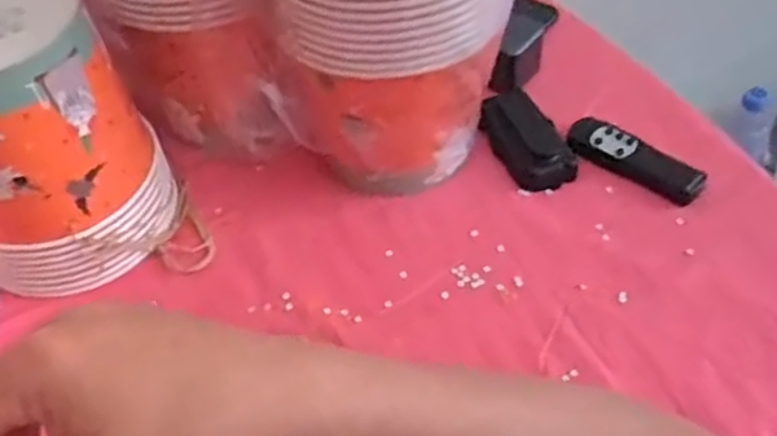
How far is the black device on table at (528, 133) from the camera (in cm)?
66.0
